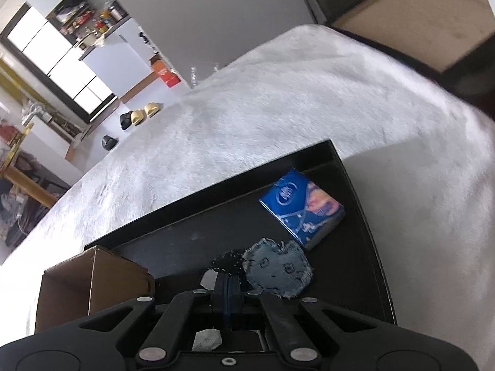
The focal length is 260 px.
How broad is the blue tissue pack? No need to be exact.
47 millimeters
